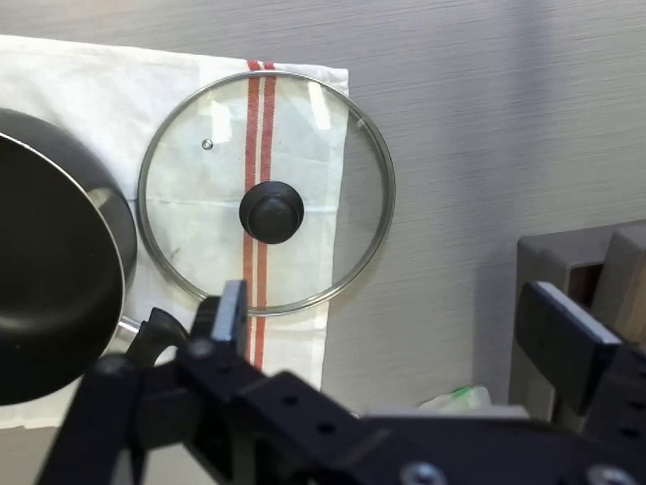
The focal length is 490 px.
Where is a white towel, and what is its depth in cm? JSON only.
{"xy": [105, 89], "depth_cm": 43.2}
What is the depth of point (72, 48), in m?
0.417
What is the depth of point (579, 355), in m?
0.129
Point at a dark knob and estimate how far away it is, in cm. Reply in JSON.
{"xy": [273, 206], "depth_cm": 42.8}
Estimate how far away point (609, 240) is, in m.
0.465
